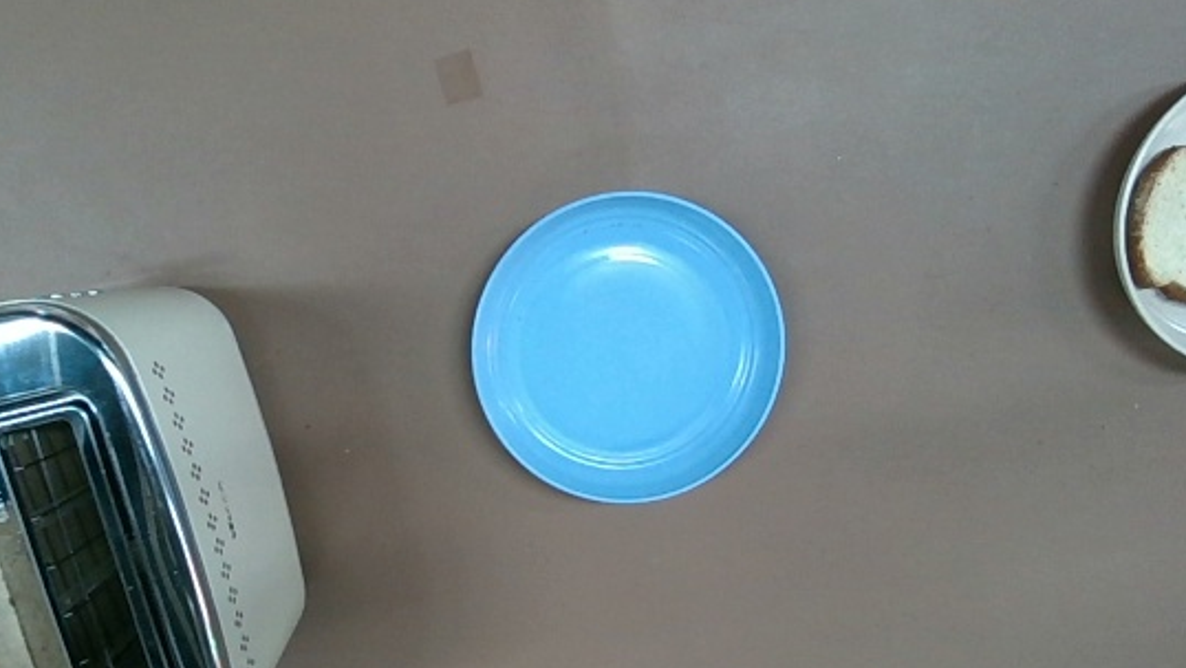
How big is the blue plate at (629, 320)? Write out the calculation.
Actual span ≈ 19.9 cm
Edges: (472, 347), (783, 347)
Apparent span = 783 - 472 = 311 px
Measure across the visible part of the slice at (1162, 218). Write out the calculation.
Actual span ≈ 9.0 cm
Edges: (1162, 153), (1162, 294)
Apparent span = 294 - 153 = 141 px
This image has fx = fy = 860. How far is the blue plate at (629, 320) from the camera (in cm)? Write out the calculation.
Distance = focal length × actual span / apparent span = 860 × 19.9 / 311 = 55.0 cm
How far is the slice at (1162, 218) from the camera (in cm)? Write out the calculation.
Distance = focal length × actual span / apparent span = 860 × 9.0 / 141 = 54.9 cm
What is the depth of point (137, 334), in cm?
41.0
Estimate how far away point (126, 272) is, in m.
0.551
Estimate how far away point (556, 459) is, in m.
0.563
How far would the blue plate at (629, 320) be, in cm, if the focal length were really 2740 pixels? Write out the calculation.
Distance = focal length × actual span / apparent span = 2740 × 19.9 / 311 = 175.3 cm
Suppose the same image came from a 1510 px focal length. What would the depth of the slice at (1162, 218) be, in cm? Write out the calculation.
Distance = focal length × actual span / apparent span = 1510 × 9.0 / 141 = 96.4 cm
